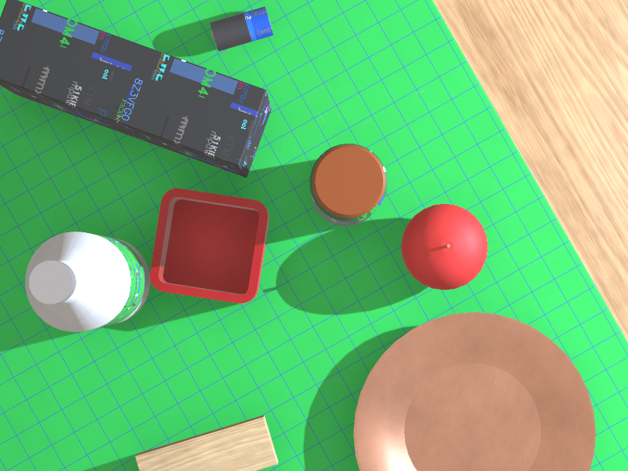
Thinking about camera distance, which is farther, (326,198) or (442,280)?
(442,280)

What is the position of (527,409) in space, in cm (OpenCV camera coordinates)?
(18.5, 15.1, 140.9)

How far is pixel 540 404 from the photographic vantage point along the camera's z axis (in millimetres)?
1408

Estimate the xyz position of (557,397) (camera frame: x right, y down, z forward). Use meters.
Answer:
(0.210, 0.140, 1.401)

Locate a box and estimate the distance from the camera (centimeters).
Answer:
(131,88), 126.7 centimeters

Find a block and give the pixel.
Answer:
(216, 450)

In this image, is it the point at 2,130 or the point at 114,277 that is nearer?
the point at 114,277

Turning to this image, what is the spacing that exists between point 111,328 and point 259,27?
0.955 ft

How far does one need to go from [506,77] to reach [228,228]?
95.2 cm

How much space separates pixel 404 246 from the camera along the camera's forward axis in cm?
136.9

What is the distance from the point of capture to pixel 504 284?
1.416 metres

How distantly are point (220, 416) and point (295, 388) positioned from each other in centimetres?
7.0

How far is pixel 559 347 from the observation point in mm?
1414

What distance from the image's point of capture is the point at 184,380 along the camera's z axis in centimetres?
141.4

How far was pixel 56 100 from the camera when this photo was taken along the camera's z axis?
126.8 centimetres

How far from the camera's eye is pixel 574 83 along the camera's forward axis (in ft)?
7.464

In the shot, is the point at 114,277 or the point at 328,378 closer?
the point at 114,277

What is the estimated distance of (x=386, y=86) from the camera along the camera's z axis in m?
1.420

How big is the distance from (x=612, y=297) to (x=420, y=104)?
93.0 centimetres
